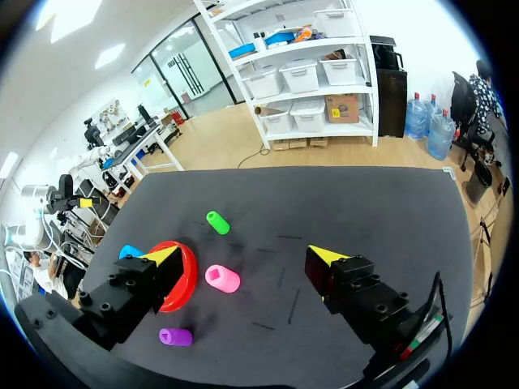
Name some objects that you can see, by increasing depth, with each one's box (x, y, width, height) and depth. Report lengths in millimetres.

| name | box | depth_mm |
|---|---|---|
| pink cylinder | [205, 265, 35, 28] | 230 |
| blue plastic object | [119, 245, 26, 14] | 247 |
| green cylinder | [206, 211, 24, 24] | 327 |
| white metal shelf | [251, 76, 120, 29] | 909 |
| white storage bin | [320, 58, 37, 27] | 929 |
| blue plastic object | [229, 43, 26, 15] | 981 |
| white storage bin | [279, 59, 40, 34] | 1022 |
| white storage bin | [242, 66, 41, 33] | 1178 |
| white metal shelf | [266, 115, 107, 26] | 1213 |
| cardboard box | [325, 94, 33, 29] | 1229 |
| white storage bin | [290, 97, 35, 36] | 1295 |
| white storage bin | [260, 100, 34, 34] | 1470 |

